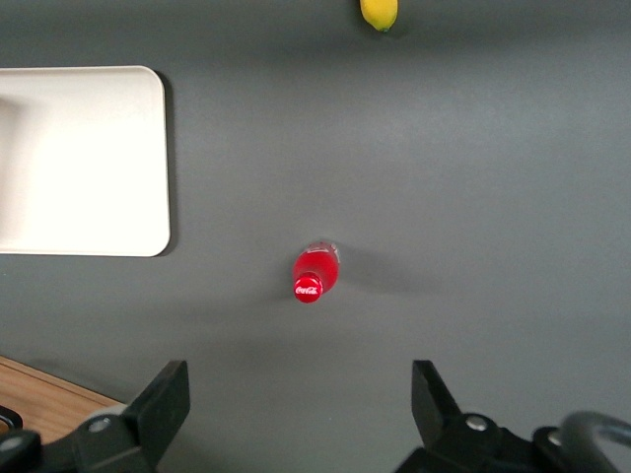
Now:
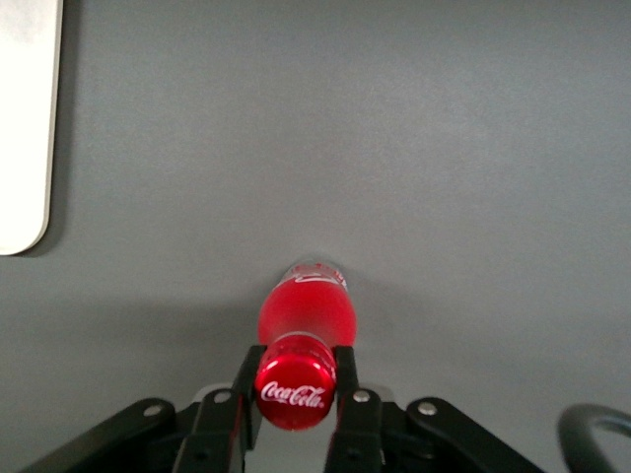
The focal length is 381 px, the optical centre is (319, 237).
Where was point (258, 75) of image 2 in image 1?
[277, 138]
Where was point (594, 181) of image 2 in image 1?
[481, 178]
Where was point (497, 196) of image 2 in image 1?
[424, 193]
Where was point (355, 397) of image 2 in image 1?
on the gripper
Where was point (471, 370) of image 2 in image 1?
[419, 295]
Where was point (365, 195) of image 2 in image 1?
[346, 201]
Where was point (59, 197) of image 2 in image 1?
[174, 221]
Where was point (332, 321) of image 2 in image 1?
[325, 269]
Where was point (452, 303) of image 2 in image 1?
[403, 258]
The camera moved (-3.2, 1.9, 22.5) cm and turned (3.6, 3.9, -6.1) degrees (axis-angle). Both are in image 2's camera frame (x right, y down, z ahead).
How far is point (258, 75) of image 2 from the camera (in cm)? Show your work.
Same point in image 1: (277, 138)
Lens distortion: small
With the camera's turn undone = (277, 138) rotated by (-3.6, -3.9, 6.1) degrees = (261, 157)
Parallax in y = 157 − 75 = 82 px
Pixels from centre = 157 − 237 = -80 px
Depth = (focal length × move down − pixels from centre × move ahead) / parallax = (381 × 1.9 − (-80) × 22.5) / 82 = (723.9 − (-1800)) / 82 = 2523.9 / 82 = 30.8 cm
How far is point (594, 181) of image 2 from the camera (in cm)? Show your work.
Same point in image 1: (481, 178)
Lens distortion: small
With the camera's turn undone = (481, 178) rotated by (-3.6, -3.9, 6.1) degrees = (454, 219)
Parallax in x = 454 − 594 = -140 px
Pixels from centre = 454 − 319 = 135 px
Depth = (focal length × move right − pixels from centre × move ahead) / parallax = (381 × (-3.2) − 135 × 22.5) / (-140) = (-1219.2 − 3037.5) / (-140) = -4256.7 / (-140) = 30.4 cm
